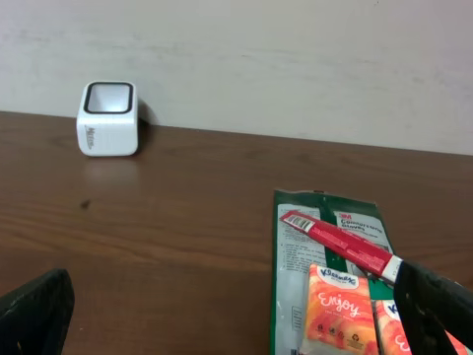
Moving straight along its axis, the tool tip reaches the level of the orange Kleenex tissue pack at (339, 333) after 86 millimetres.
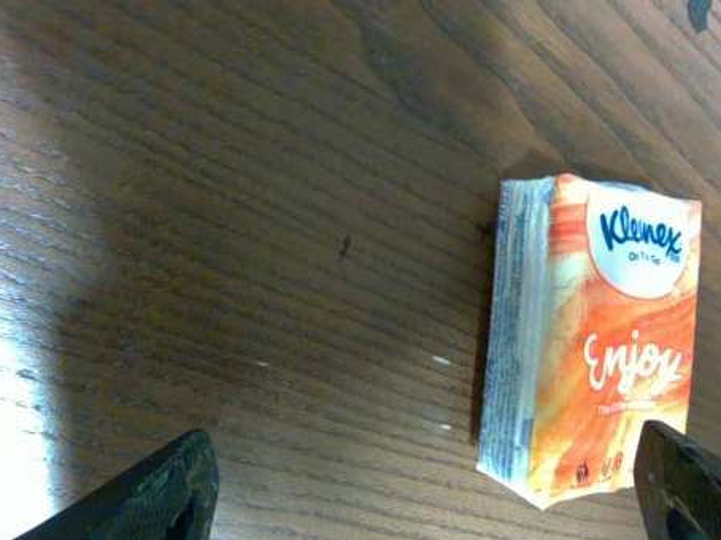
Moving straight along its axis, the tool tip reaches the level of the orange Kleenex tissue pack after 26 millimetres.
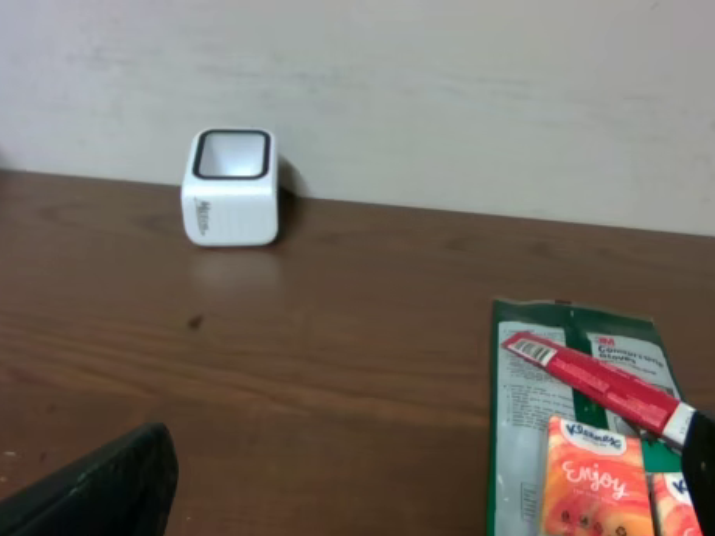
Moving straight along its axis, the tool tip reaches the level of the orange Kleenex tissue pack at (596, 522) after 88 millimetres.
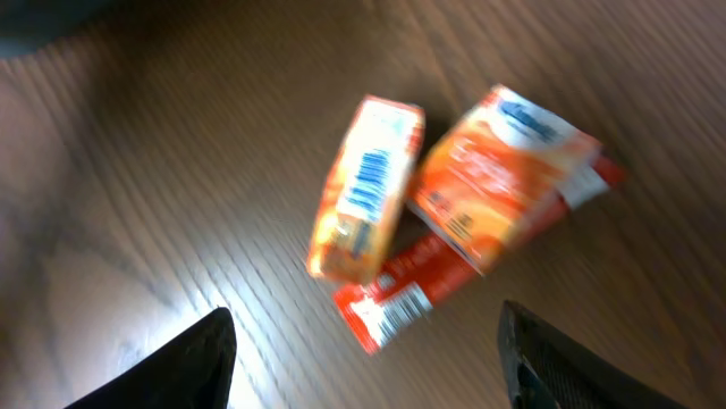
Moving straight along its axis, the tool tip reaches the level of the orange Kleenex tissue pack at (500, 164) after 81 millimetres.
